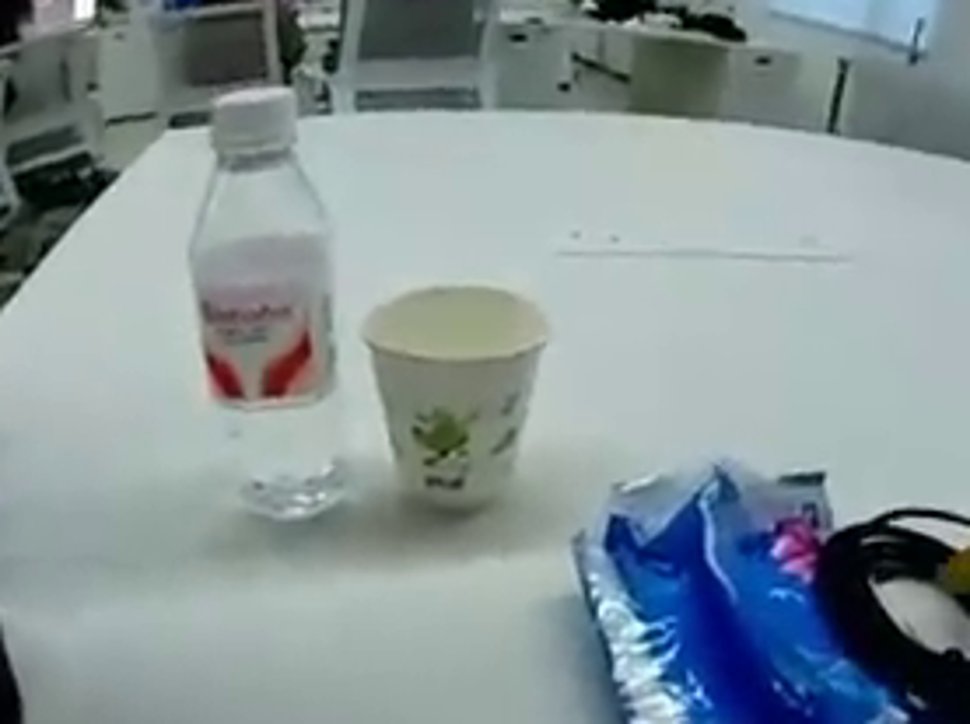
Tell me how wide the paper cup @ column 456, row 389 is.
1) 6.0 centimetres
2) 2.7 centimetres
1

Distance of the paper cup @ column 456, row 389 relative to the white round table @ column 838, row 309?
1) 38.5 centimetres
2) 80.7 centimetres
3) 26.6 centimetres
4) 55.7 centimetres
1

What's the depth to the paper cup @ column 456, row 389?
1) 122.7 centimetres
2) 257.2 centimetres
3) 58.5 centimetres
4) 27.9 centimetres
4

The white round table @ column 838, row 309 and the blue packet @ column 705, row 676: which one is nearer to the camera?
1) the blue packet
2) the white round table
1

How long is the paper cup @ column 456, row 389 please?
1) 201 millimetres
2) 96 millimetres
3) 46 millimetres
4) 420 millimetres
2

